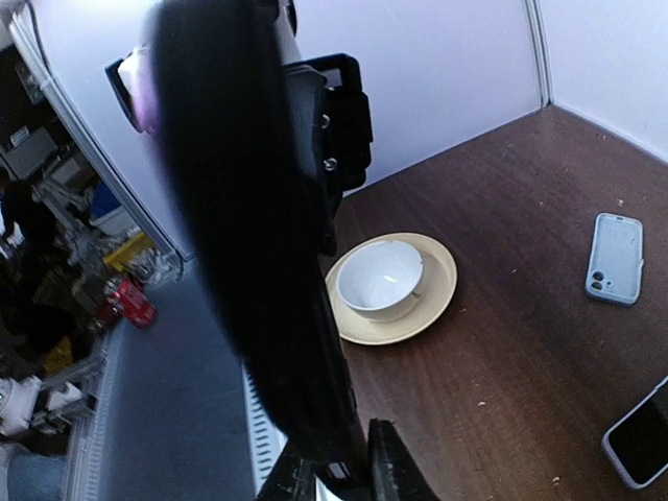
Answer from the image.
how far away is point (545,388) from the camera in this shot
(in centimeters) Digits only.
32.1
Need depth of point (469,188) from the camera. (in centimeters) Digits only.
61.1
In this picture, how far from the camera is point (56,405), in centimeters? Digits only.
58.6
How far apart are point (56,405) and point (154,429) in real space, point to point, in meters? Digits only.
0.387
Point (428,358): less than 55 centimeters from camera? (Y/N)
Y.
